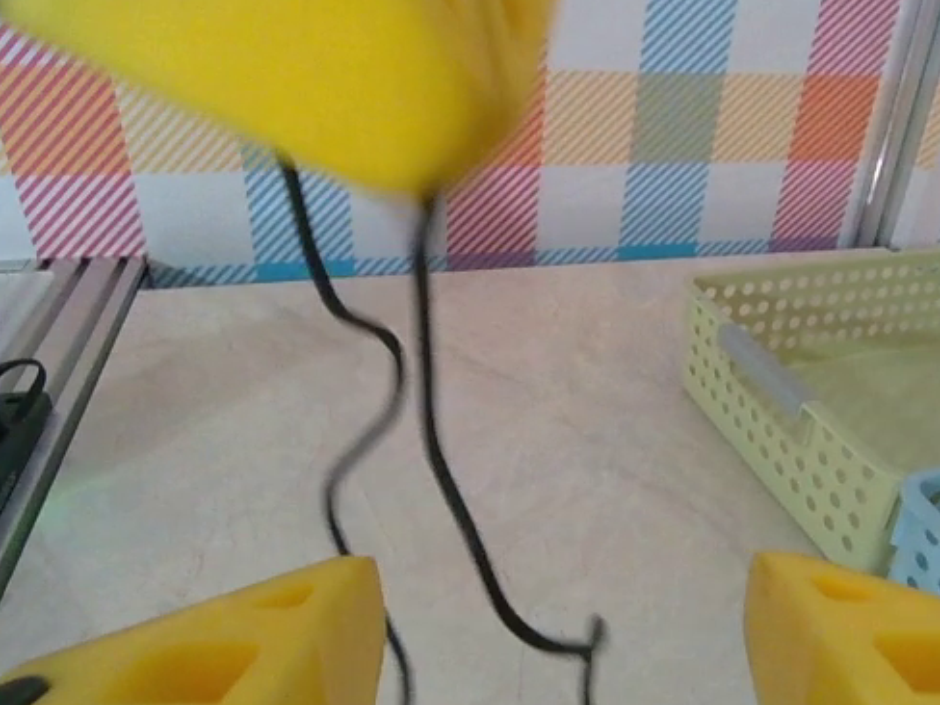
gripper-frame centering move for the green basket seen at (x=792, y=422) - Right: 122 mm, down: 154 mm.
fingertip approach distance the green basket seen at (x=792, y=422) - 259 mm.
